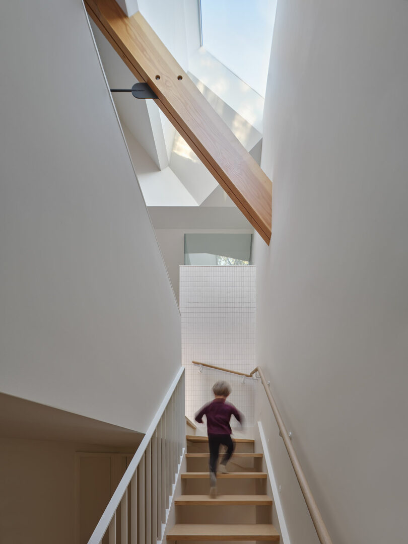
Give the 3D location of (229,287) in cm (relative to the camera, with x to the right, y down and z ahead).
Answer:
(43, 26, 688)

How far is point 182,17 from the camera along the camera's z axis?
4.82 metres

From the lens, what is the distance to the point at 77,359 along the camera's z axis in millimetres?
1527

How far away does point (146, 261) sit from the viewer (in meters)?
2.63

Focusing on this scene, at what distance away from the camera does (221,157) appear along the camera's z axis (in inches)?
148

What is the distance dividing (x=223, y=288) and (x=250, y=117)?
8.91 feet

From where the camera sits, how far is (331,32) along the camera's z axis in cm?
193

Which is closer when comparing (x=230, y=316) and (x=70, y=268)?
(x=70, y=268)

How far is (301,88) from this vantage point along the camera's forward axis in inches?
105

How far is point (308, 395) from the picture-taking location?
2.31m

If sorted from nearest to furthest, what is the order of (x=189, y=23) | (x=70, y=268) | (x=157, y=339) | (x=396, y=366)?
(x=396, y=366) < (x=70, y=268) < (x=157, y=339) < (x=189, y=23)

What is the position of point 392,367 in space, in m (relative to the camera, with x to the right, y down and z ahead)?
(0.55, 0.28, 1.21)

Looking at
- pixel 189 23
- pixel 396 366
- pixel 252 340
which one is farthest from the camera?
pixel 252 340

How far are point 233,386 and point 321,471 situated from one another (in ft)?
15.4

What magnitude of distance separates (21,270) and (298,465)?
182 centimetres

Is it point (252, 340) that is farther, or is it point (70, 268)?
point (252, 340)

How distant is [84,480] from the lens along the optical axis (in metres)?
3.90

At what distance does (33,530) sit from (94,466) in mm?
673

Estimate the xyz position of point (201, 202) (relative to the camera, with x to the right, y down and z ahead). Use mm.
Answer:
(-35, -1083, 6477)

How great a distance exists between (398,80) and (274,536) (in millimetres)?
3226

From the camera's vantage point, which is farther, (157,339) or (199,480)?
(199,480)

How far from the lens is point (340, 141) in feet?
5.76

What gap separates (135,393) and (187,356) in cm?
446
